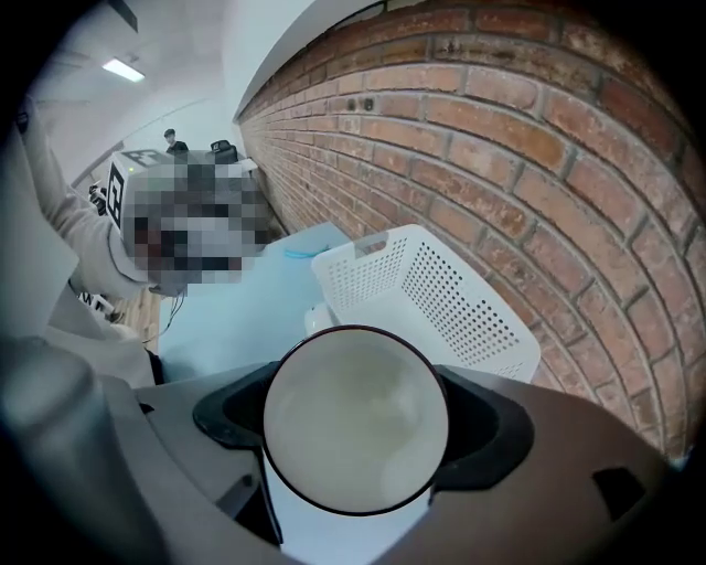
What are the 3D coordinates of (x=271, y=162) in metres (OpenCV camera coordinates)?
(-0.728, -1.089, 1.193)

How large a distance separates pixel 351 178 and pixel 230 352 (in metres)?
0.61

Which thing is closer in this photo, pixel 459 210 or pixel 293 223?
pixel 459 210

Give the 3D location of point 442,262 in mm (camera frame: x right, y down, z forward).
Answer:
(186, -48, 322)

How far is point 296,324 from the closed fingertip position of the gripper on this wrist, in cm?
35.5

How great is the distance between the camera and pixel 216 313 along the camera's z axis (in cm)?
42.4

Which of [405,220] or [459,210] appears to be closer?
[459,210]

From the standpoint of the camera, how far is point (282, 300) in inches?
18.39

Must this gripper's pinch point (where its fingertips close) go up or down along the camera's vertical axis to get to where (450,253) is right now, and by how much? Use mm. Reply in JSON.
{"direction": "up", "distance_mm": 116}

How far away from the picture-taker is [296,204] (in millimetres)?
1087

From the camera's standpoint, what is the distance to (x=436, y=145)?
22.4 cm

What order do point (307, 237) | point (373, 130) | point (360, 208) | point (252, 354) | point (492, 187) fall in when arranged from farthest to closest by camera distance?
point (307, 237) > point (360, 208) > point (252, 354) > point (373, 130) > point (492, 187)

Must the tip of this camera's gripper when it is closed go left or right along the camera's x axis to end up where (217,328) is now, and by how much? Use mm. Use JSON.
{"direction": "left", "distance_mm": 390}

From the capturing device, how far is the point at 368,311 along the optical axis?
44.5 cm

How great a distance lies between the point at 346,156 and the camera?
0.43 metres

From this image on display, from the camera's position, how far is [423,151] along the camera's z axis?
251mm

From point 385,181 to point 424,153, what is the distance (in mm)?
127

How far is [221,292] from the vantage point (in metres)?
0.47

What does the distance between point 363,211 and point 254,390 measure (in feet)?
1.70

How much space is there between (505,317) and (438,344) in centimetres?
19.6

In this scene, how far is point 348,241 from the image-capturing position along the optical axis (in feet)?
2.10

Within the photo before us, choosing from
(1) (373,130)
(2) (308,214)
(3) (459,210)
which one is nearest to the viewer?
(3) (459,210)

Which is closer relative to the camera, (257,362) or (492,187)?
(492,187)

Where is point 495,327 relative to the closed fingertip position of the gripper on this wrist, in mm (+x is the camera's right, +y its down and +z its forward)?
(271, 25, 142)

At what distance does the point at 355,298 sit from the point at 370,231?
23.2cm

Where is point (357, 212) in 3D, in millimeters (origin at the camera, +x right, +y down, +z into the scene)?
(14, -240, 522)

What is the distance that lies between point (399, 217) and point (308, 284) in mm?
327
